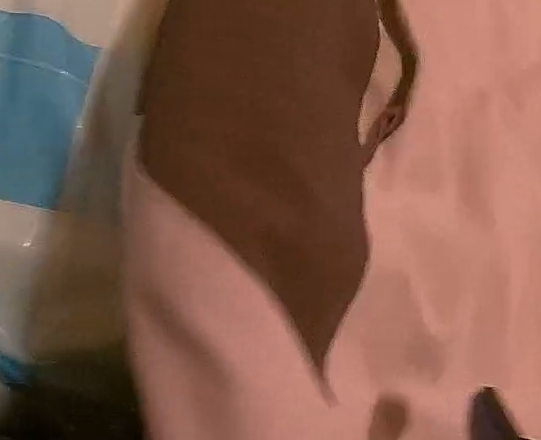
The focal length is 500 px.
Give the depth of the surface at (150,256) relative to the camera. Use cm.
That's 10.4 centimetres.

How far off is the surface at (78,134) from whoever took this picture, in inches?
Depth: 5.6 inches.

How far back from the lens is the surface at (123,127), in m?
Somewhere near 0.151 metres.

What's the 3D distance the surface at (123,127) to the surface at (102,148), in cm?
Around 1.0 centimetres.

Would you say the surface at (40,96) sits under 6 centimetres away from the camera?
No.

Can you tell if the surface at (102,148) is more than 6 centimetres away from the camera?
Yes.

